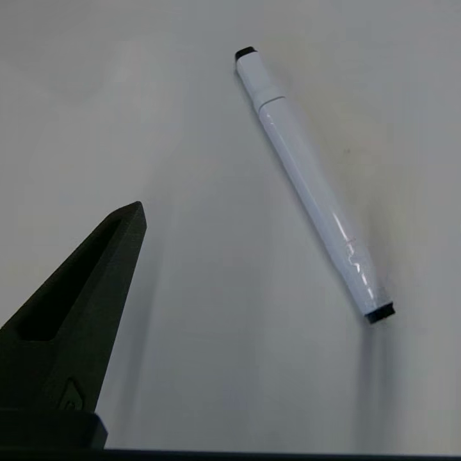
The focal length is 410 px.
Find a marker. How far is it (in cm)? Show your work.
Position in the image: (312, 182)
Edge pixels: (296, 193), (325, 177)
Span in the image = √((325 - 296)² + (193 - 177)²) = 33 px
True span ≈ 1.7 cm
Depth = focal length · true span / span in the image = 410 · 1.7 / 33 = 21.1 cm
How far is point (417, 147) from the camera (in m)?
0.230
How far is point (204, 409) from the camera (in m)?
0.182
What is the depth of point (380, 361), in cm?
19.5
